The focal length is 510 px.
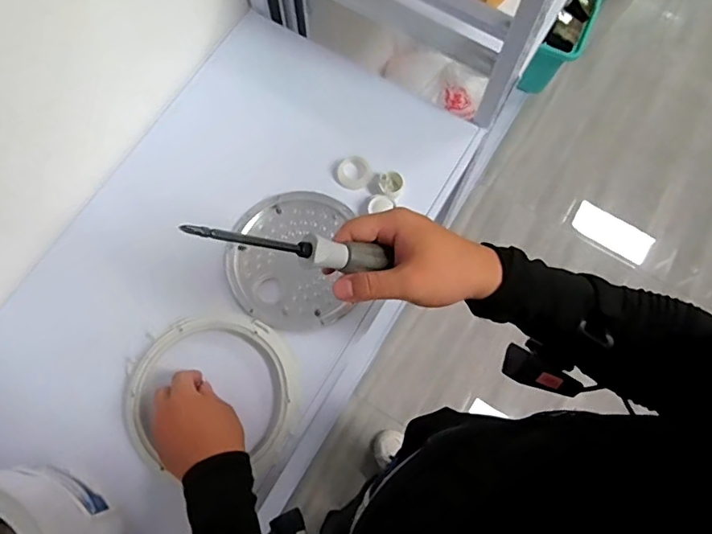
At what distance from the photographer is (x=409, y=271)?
0.387 meters

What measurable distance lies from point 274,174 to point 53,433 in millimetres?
456

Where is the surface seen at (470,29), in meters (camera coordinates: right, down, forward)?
(0.149, -0.309, 0.667)

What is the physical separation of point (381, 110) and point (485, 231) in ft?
3.210

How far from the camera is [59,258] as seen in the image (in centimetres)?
67.9

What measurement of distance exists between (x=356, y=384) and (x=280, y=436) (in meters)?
0.888

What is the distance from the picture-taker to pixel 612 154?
1.957m

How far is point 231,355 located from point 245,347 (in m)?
0.019

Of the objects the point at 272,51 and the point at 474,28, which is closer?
the point at 474,28

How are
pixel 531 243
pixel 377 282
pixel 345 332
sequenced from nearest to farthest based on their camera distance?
pixel 377 282 < pixel 345 332 < pixel 531 243

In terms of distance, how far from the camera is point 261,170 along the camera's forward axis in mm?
787

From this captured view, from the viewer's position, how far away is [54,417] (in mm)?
633

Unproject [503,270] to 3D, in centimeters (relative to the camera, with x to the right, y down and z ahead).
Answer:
(11.6, 0.3, 40.4)

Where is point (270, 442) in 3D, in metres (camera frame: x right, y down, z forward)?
(-0.097, 0.201, 0.585)

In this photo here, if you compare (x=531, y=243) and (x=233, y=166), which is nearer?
(x=233, y=166)

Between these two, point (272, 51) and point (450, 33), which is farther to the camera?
point (272, 51)

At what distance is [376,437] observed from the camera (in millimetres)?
1528

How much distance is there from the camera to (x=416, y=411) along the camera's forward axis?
171.8 centimetres

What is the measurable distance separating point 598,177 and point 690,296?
0.677m

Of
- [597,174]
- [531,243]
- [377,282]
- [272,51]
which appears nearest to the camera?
[377,282]

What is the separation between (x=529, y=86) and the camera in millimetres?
1766

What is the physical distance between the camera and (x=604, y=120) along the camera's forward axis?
1.917 metres

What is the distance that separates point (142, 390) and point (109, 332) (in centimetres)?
13.9
